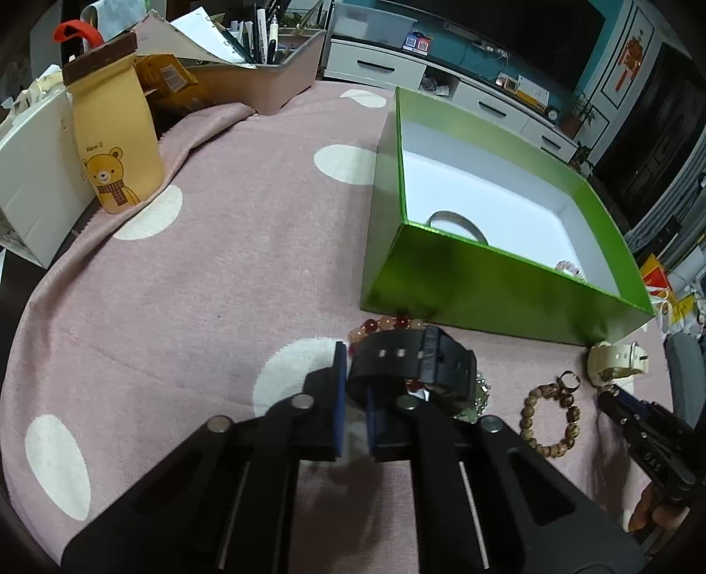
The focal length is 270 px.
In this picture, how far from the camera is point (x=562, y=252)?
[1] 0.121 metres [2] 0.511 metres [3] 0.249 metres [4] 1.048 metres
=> [3]
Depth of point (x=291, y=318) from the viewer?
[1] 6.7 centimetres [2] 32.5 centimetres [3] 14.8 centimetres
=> [3]
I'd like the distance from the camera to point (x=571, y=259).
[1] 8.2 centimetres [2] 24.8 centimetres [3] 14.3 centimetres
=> [2]
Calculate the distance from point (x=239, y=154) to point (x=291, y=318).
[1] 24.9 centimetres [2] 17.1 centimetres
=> [2]
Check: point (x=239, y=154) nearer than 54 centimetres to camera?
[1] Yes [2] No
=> [1]
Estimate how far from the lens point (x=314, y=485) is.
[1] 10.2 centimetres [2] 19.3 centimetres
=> [1]
